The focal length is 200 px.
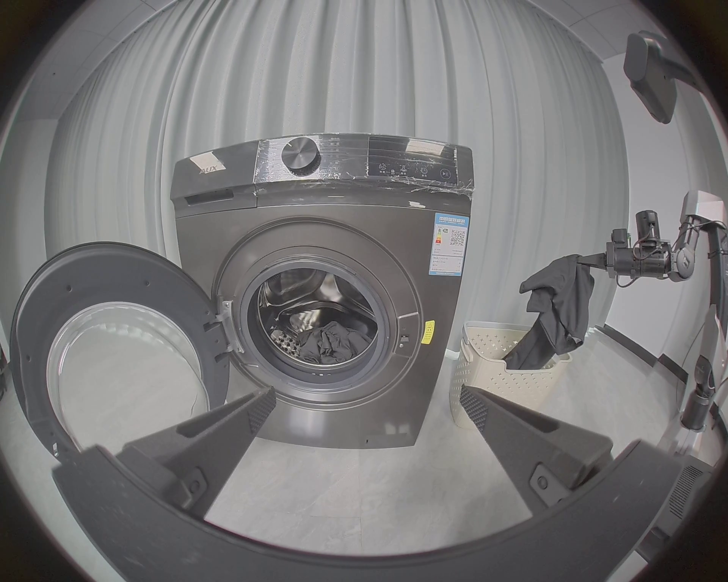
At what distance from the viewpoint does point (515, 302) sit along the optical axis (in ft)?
3.251

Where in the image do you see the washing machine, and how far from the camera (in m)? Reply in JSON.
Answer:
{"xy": [333, 249], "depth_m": 0.344}

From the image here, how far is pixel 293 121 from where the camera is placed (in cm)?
66.0

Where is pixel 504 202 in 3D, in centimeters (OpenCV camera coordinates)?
(70.4, -43.8, 81.1)

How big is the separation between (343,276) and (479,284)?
0.897m

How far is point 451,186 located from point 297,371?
535mm

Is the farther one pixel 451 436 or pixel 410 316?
pixel 451 436

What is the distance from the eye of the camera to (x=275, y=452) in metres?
0.509

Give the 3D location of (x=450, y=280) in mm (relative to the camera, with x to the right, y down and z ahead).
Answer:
(164, -17, 356)

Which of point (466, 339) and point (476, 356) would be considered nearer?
point (476, 356)

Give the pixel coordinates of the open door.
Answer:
(113,318)

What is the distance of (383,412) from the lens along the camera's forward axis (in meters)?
0.474

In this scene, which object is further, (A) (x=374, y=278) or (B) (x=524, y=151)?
(B) (x=524, y=151)

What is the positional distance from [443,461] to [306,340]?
61.4 cm

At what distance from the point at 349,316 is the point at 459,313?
647mm

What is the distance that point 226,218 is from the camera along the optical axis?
31.0 cm

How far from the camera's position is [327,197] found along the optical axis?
0.992 feet

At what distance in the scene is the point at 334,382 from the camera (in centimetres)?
44.7

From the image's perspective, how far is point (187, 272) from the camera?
0.347 metres
